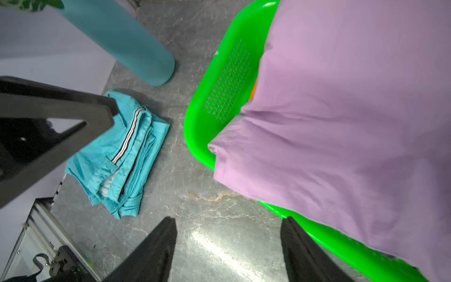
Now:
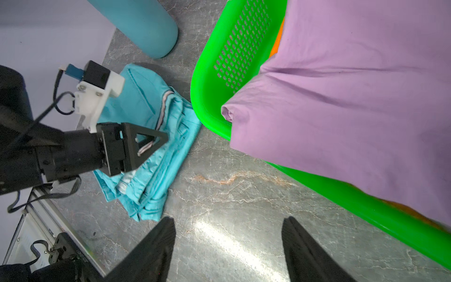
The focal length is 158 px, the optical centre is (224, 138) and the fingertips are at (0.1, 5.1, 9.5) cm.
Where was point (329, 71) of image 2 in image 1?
[291, 117]
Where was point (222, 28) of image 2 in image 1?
[210, 76]
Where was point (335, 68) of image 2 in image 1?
[297, 114]
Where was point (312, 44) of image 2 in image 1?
[279, 95]
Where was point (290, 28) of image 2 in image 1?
[262, 82]
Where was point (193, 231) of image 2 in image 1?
[185, 244]
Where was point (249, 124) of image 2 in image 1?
[227, 163]
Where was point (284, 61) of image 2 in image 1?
[259, 106]
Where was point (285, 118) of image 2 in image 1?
[254, 160]
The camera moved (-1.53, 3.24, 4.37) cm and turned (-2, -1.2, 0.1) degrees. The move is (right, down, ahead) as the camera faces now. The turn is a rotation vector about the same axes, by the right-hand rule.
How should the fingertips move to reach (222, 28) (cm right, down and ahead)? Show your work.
Same point in image 1: (210, 76)
Lens distortion: small
With the camera's turn undone = (210, 76) rotated by (2, 1.2, -0.1) degrees = (213, 70)
Parallax in y = 70 - 28 = 42 px
Pixels from centre = 70 - 138 = -68 px
Depth = (focal length * move down - pixels from centre * move ahead) / parallax = (158 * 3.24 - (-68) * 4.37) / 42 = (511.92 - (-297.16)) / 42 = 809.08 / 42 = 19.3 cm
Right of the camera ~ -0.3 cm
Down from the camera ~ -12.6 cm
Offset = (right, down, depth) - fingertips = (-0.3, -12.6, 19.3) - (0.1, 5.1, 9.5) = (-0.4, -17.7, 9.8) cm
Is that point where the fingertips would close? no
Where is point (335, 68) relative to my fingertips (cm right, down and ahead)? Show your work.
Same point in image 1: (297, 114)
Lens distortion: small
With the camera's turn undone = (297, 114) rotated by (2, 1.2, -0.1) degrees = (301, 108)
Parallax in y = 108 - 68 = 40 px
Pixels from centre = 108 - 138 = -30 px
Depth = (focal length * move down - pixels from centre * move ahead) / parallax = (158 * 3.24 - (-30) * 4.37) / 40 = (511.92 - (-131.1)) / 40 = 643.02 / 40 = 16.1 cm
Right of the camera ~ 11.3 cm
Down from the camera ~ -6.7 cm
Offset = (right, down, depth) - fingertips = (11.3, -6.7, 16.1) - (0.1, 5.1, 9.5) = (11.2, -11.8, 6.6) cm
Is that point where the fingertips would close? no
